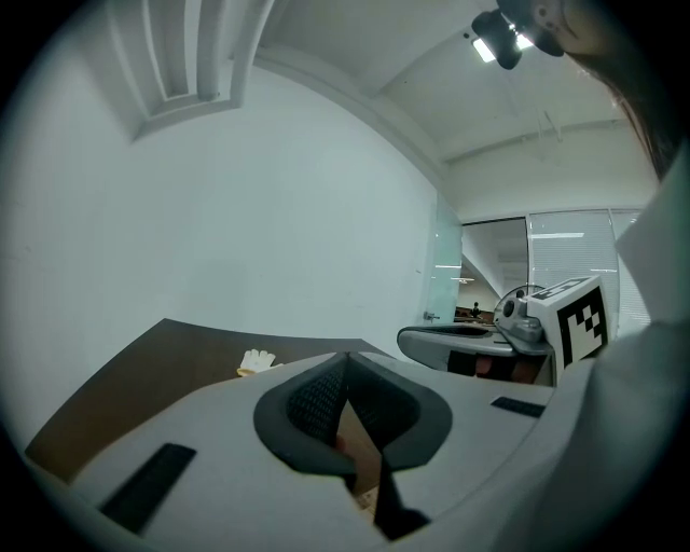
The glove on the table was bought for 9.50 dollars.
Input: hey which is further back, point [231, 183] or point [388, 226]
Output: point [388, 226]
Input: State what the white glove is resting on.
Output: The white glove is resting on a brown tabletop.
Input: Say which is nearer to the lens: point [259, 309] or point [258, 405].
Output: point [258, 405]
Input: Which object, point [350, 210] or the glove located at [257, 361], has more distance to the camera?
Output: point [350, 210]
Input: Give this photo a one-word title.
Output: Workspace
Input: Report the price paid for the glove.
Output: The glove cost 9.50 dollars.
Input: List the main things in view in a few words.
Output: Glove, brown table, gripper, black-and-white marker cube, glass door, ceiling light
